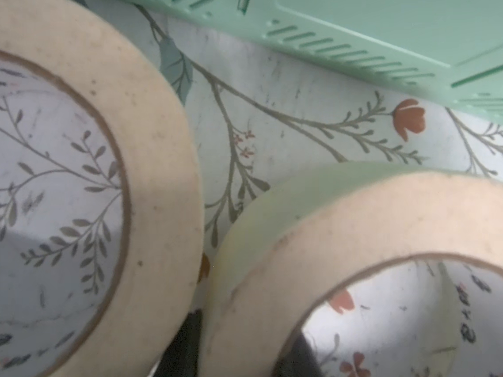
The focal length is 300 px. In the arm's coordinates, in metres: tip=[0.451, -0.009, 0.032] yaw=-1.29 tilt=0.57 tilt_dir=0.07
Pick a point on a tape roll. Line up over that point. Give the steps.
Tape roll: pixel (5, 195)
Going straight down, the gripper lands at: (233, 326)
Offset right in the image ≈ -0.077 m
Offset up in the image ≈ 0.039 m
Image right, in the arm's axes = (cos(yaw), sin(yaw)) = (cos(-1.29), sin(-1.29)) = (0.277, -0.961)
Image up, in the arm's axes = (-sin(yaw), cos(yaw)) = (0.961, 0.277)
Move = offset right * image right + offset up * image up = -0.077 * (0.277, -0.961) + 0.039 * (0.961, 0.277) = (0.016, 0.085) m
Goal = tip + move = (0.451, -0.009) + (0.016, 0.085) = (0.467, 0.076) m
Distance to move = sqrt(0.016^2 + 0.085^2) = 0.086 m
Lined up before the move (within 0.02 m)? 0.086 >= 0.02, so no
